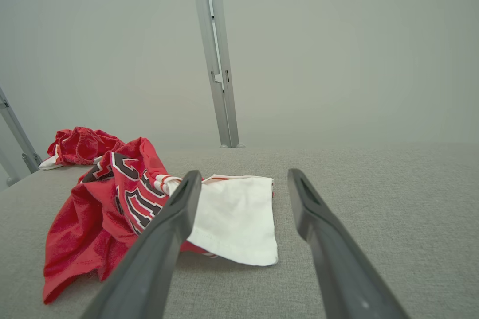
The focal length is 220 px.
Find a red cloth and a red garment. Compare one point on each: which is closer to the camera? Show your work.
Red cloth: pixel (81, 144), depth ≈ 46.6 cm
Red garment: pixel (117, 200), depth ≈ 23.2 cm
Compare the depths: 23.2 < 46.6
Closer to the camera: red garment
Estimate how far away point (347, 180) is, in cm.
32.7
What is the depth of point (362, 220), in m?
0.26
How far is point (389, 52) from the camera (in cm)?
59.2
